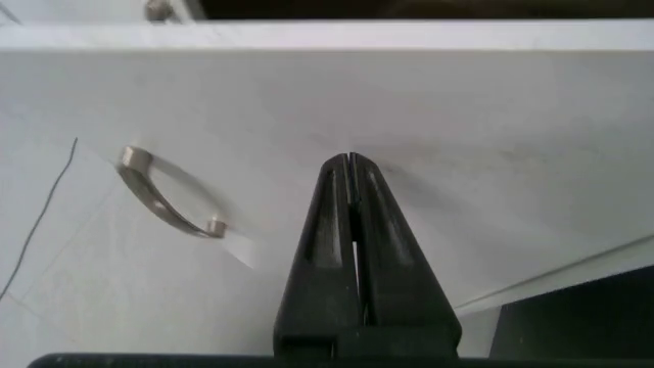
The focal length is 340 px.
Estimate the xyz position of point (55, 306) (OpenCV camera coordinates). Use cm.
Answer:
(-76.6, 34.8, 93.6)

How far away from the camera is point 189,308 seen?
0.891 m

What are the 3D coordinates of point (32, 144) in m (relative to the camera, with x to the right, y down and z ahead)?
(-1.037, -0.139, 1.165)

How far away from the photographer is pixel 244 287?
89.8 centimetres

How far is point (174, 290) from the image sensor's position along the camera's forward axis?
909 millimetres

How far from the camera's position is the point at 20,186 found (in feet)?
3.594

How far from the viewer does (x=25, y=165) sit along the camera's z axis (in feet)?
3.715

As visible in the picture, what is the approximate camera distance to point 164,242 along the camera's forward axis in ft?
3.073

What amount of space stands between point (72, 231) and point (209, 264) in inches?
18.56

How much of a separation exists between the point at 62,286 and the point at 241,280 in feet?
1.762

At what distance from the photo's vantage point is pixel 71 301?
0.934 meters

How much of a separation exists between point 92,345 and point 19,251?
0.408 metres

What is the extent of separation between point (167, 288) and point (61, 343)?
0.313 m

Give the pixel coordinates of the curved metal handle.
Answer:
(168, 199)

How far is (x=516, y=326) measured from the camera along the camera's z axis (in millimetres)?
731
